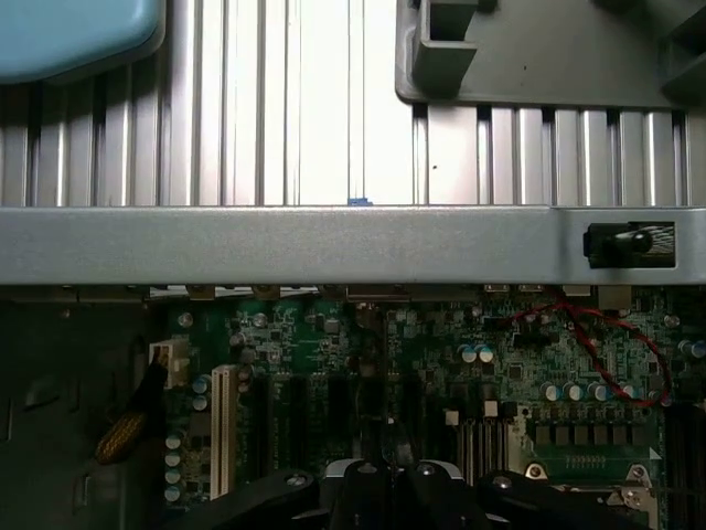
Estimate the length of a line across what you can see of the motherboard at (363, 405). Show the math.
Real size ~ 27.7 cm
Edges: (166, 404), (669, 408)
Size in the image = sqrt((669 - 166)**2 + (408 - 404)**2) = 503 px
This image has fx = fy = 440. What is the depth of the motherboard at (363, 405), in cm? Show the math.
Distance from the camera = focal length * real size / size in the image = 440 * 27.7 / 503 = 24.2 cm
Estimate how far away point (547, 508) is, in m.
0.088
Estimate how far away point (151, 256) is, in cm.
9.1
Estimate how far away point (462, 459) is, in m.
0.228
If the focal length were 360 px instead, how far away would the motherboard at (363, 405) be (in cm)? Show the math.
Distance from the camera = focal length * real size / size in the image = 360 * 27.7 / 503 = 19.8 cm
